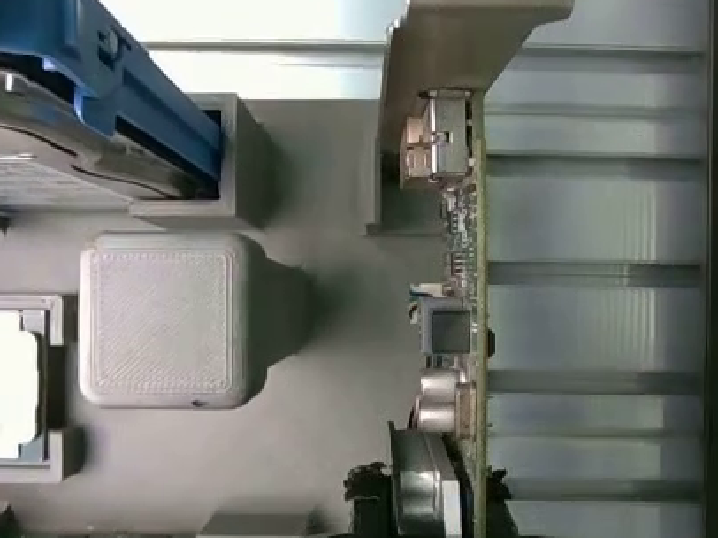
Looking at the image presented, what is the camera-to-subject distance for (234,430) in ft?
0.824

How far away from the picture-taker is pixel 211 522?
24.1 centimetres

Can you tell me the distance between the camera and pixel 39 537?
246mm

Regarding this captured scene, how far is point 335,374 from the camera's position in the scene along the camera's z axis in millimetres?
251

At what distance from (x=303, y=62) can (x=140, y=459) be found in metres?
0.156

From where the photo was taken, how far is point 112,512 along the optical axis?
9.91 inches

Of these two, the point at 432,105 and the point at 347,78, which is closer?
the point at 432,105

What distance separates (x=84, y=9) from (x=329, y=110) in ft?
0.474

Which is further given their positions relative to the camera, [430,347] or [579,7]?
[579,7]

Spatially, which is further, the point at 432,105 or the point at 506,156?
the point at 506,156

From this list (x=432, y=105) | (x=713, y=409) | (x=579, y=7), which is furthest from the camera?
(x=579, y=7)

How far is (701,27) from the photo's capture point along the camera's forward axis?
252 millimetres

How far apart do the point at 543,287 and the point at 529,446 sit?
5.9cm

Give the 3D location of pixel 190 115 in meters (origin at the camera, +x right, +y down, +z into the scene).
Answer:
(-0.044, -0.040, 0.187)

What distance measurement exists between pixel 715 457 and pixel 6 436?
243 millimetres

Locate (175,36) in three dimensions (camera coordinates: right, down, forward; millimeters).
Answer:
(-68, -86, 263)

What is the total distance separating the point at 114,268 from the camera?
113 mm

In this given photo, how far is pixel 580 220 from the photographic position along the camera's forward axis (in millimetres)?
253

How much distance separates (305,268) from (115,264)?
0.141 metres

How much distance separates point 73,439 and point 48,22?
181 mm

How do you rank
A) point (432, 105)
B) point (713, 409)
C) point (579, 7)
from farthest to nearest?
1. point (579, 7)
2. point (713, 409)
3. point (432, 105)

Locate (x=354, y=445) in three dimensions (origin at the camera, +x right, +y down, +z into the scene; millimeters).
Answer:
(-1, 64, 250)

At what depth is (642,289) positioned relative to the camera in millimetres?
251
